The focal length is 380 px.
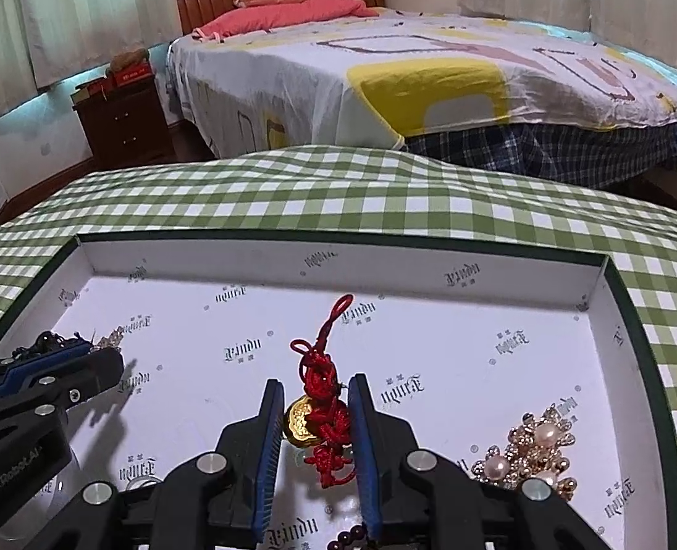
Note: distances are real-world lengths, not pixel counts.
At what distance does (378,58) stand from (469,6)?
5.584 feet

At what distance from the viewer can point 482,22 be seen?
1.251 meters

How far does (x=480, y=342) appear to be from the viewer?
16.4 cm

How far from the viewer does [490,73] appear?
0.387 metres

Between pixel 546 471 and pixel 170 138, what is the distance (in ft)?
6.975

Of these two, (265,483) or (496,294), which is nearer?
(265,483)

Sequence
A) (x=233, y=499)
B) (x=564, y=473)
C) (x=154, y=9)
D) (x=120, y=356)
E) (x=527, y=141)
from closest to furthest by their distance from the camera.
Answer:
(x=233, y=499) < (x=564, y=473) < (x=120, y=356) < (x=527, y=141) < (x=154, y=9)

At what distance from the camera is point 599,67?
2.172 ft

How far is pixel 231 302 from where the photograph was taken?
0.647 feet

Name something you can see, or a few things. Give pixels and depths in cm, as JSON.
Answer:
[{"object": "gold coin", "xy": [302, 423], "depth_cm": 10.9}]

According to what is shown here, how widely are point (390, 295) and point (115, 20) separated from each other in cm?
230.9

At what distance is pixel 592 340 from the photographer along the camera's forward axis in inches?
6.13

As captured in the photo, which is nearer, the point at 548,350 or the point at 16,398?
the point at 16,398

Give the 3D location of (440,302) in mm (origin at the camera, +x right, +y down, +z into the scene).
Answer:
(51, 13, 184)

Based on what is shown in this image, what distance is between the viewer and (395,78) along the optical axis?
35.4 cm

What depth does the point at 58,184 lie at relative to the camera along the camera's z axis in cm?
181.8

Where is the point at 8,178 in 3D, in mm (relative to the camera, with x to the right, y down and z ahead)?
(-2062, -661, 1653)
